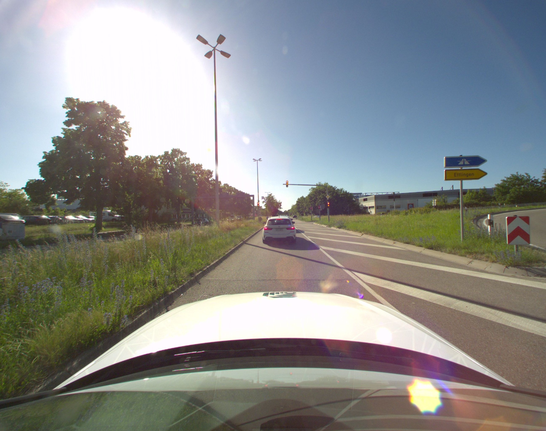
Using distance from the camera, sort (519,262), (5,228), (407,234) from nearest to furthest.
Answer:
(519,262) < (407,234) < (5,228)

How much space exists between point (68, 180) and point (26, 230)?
677 centimetres

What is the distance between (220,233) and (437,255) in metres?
10.6

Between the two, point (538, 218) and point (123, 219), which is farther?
point (123, 219)

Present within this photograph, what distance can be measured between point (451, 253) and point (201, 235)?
1003cm

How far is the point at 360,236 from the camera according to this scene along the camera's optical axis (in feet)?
44.6

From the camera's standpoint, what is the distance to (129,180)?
2714 cm

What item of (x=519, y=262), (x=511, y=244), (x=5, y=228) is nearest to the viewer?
(x=519, y=262)

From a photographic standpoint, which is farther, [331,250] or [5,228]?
[5,228]

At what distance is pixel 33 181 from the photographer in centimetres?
2234

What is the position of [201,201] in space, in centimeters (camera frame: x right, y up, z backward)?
(-2009, 339, -5465)

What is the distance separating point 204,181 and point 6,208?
41.5 metres

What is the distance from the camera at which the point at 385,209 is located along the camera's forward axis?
258ft

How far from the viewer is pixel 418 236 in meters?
9.38

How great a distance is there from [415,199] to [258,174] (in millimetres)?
60413

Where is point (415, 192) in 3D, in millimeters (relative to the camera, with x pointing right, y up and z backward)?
(49896, 7869, -73404)

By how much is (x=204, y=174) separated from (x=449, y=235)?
184 ft

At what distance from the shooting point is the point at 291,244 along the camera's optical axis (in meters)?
10.6

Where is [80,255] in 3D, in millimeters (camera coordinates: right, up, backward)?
(-4348, -903, -4530)

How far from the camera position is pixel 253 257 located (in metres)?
7.38

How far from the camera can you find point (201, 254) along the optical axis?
22.8 ft

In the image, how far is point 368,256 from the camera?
7.22 m

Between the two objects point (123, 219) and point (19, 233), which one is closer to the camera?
point (19, 233)
